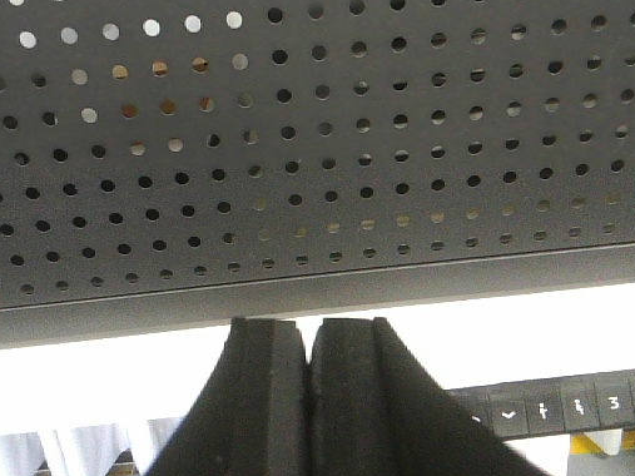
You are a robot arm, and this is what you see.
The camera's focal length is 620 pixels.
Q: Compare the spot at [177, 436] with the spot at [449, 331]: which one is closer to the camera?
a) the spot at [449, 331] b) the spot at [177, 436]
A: b
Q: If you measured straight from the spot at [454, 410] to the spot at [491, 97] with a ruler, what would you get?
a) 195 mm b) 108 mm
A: a
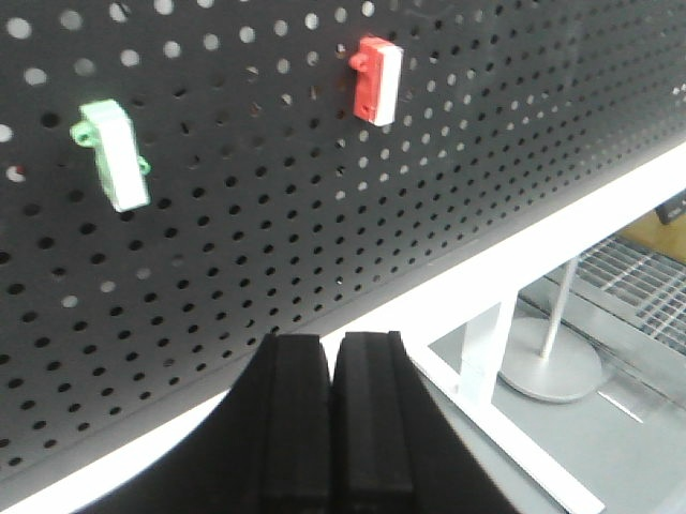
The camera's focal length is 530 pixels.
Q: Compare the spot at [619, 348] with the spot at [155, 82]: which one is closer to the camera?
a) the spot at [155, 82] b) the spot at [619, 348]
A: a
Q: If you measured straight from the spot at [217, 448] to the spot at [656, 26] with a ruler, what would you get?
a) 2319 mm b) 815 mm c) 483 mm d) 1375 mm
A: c
